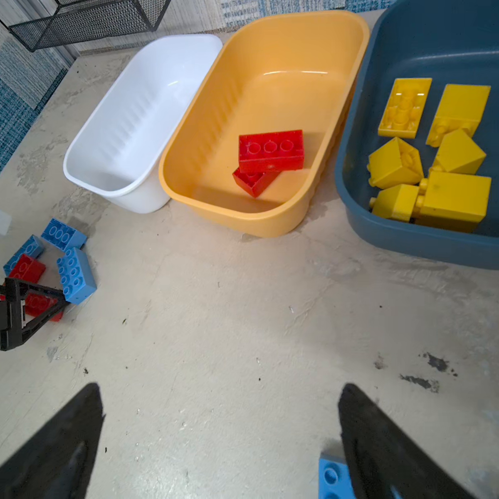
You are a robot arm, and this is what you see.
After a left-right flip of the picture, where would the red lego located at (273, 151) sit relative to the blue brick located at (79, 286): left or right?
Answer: left
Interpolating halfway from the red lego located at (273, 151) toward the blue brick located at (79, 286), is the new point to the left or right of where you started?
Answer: left
